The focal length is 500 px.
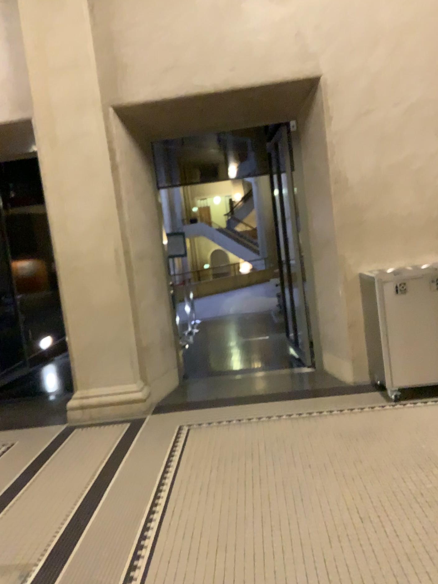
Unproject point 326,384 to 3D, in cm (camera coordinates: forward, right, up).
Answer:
(467, 100, -86)

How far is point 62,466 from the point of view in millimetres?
3516

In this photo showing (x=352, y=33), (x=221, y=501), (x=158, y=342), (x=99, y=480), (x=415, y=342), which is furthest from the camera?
(x=158, y=342)

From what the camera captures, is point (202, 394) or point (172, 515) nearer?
point (172, 515)

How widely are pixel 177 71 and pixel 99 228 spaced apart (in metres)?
1.53

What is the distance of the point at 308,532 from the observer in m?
2.42

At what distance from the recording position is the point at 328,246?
461 centimetres

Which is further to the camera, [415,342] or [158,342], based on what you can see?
[158,342]

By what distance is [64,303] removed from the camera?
174 inches

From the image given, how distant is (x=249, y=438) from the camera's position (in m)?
3.64

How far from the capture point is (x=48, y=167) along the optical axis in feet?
14.5

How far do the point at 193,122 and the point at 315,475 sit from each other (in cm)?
334

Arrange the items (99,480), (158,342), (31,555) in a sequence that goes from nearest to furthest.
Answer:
(31,555) → (99,480) → (158,342)

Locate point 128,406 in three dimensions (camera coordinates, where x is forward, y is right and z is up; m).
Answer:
(4.50, -0.82, -1.02)

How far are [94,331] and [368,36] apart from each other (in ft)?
11.4

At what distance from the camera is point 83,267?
14.5 ft

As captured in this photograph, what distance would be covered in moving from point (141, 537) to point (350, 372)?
2.70 m

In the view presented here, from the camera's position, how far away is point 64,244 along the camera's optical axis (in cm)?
440

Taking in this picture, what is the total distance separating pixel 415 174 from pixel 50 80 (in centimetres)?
325

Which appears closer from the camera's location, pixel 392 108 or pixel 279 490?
pixel 279 490

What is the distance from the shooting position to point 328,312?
15.9 ft

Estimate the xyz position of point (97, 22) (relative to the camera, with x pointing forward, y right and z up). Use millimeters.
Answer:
(4335, -1061, 2356)

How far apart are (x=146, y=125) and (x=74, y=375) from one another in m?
2.43
